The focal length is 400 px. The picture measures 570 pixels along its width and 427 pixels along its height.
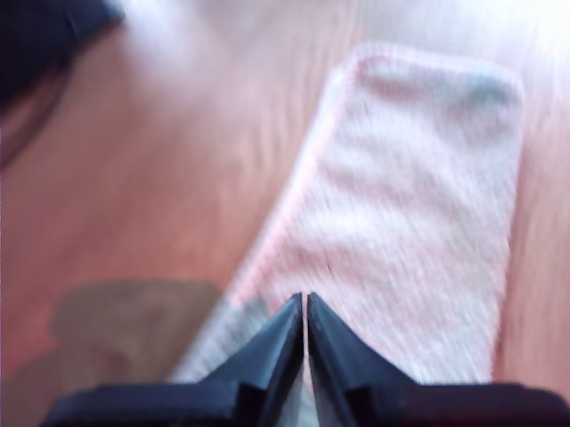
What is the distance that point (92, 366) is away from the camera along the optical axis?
0.200m

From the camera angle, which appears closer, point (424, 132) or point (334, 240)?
point (334, 240)

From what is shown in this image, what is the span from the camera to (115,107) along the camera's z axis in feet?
0.926

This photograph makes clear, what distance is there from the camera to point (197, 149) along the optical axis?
270mm

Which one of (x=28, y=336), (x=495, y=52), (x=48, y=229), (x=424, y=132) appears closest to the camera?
(x=28, y=336)

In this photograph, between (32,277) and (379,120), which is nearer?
(32,277)

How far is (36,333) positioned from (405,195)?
225 millimetres

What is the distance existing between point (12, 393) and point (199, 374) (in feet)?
0.289

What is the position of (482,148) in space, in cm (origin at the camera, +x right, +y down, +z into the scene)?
(13.6, -5.0, 28.8)

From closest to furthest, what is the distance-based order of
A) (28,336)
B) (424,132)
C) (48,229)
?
1. (28,336)
2. (48,229)
3. (424,132)

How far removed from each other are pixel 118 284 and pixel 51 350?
44 mm

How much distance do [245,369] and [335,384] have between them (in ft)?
0.062

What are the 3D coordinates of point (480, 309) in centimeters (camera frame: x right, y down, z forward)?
(10.5, 5.0, 22.5)

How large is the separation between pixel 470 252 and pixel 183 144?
196 millimetres

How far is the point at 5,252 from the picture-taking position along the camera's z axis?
226 millimetres

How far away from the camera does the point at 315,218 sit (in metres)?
0.250

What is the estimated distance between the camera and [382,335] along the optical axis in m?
0.215

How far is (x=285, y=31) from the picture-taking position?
33.4 cm

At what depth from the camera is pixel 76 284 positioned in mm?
220

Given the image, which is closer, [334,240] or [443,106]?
[334,240]

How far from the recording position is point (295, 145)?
0.277 m

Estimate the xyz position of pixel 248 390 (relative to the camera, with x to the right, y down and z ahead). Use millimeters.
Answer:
(-7, 26, 61)

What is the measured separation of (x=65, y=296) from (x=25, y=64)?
182 mm
